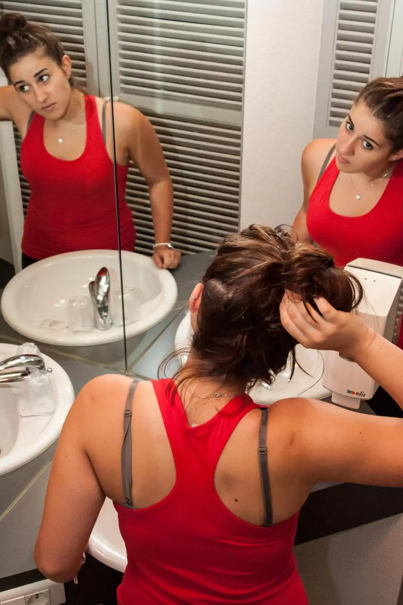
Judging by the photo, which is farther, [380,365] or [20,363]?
[20,363]

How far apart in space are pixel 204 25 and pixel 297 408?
1029 mm

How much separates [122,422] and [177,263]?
85 centimetres

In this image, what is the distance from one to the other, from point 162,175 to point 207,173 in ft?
0.42

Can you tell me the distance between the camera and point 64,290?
167 centimetres

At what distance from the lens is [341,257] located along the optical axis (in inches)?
59.5

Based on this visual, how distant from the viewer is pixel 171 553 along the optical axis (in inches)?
39.9

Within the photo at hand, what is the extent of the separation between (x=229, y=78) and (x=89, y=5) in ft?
1.38

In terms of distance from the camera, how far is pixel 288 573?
112 centimetres

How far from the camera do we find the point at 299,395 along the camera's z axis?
1540mm

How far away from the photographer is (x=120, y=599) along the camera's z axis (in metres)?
1.14

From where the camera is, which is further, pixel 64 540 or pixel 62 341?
pixel 62 341

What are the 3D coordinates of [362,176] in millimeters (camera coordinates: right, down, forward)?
(352, -277, 1436)

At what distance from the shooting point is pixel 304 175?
1.60 meters

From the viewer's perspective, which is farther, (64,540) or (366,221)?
(366,221)

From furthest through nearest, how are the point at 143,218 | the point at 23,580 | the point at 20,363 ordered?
the point at 143,218 → the point at 20,363 → the point at 23,580

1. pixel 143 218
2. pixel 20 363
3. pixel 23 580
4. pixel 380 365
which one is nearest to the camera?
pixel 380 365

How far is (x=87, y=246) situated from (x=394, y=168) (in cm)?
74

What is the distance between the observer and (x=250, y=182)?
5.64ft

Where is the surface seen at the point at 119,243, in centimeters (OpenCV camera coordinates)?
(-21, -15, 165)

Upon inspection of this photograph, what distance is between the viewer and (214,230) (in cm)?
177

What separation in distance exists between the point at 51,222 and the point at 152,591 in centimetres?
86

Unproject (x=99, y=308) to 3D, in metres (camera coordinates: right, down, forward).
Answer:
(-0.26, 0.01, 1.67)
